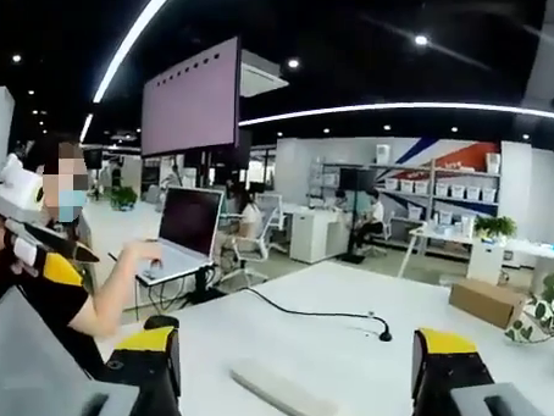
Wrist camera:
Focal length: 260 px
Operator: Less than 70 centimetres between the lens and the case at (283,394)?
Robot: Yes
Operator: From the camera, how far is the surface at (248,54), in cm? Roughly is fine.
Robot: 299 centimetres
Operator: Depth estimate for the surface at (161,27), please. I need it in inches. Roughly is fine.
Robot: 94 inches
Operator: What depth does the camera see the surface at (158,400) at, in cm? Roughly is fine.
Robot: 6 centimetres
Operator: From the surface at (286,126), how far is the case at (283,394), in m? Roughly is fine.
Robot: 6.64 metres
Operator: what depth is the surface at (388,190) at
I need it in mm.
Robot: 6009 millimetres
